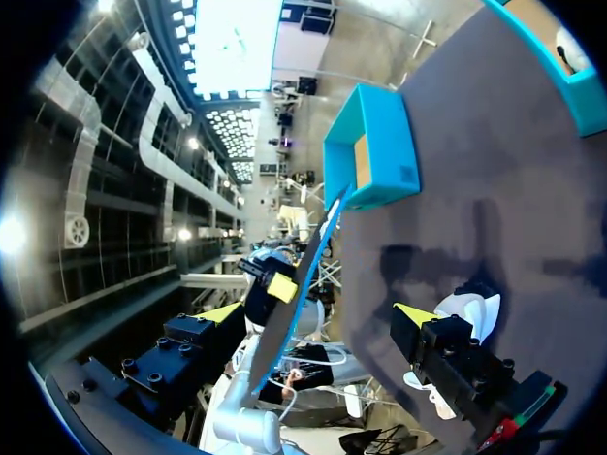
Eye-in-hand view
Question: what is distance of the insole located at column 297, row 296 to the camera
Use m.
Answer: Approx. 0.20 m

Question: Say which is nearer to the lens: pixel column 226, row 234 or pixel column 460, row 112.
Answer: Pixel column 460, row 112

Question: Straight-line distance, pixel column 226, row 234 to the insole located at column 297, row 296, in m?
Answer: Approx. 7.58 m

Question: Depth estimate for pixel column 254, row 178, please. Use m.
Answer: Approx. 7.11 m

Question: which is nearer, pixel column 390, row 104 or pixel column 272, row 121
Answer: Pixel column 390, row 104

Question: Which is farther out, pixel column 246, row 153 or pixel column 154, row 189?
Answer: Pixel column 246, row 153

Question: Next, the distance between pixel column 272, row 121 and pixel column 254, row 178. Use m.
Answer: Approx. 2.32 m

Question: How much is the distance from pixel column 460, row 112 to pixel column 390, row 104, in m?
Answer: Approx. 0.21 m

